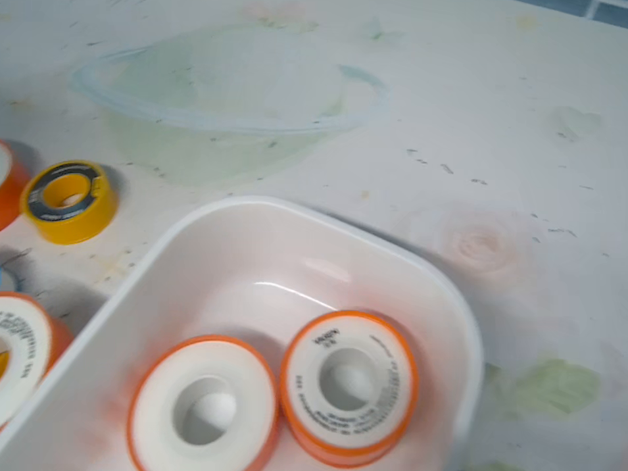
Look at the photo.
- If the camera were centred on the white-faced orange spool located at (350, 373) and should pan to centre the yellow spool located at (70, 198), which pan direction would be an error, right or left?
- Right.
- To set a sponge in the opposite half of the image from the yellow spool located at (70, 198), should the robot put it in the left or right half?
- Right.
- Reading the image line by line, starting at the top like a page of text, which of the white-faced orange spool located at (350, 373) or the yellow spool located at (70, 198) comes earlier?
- The yellow spool.
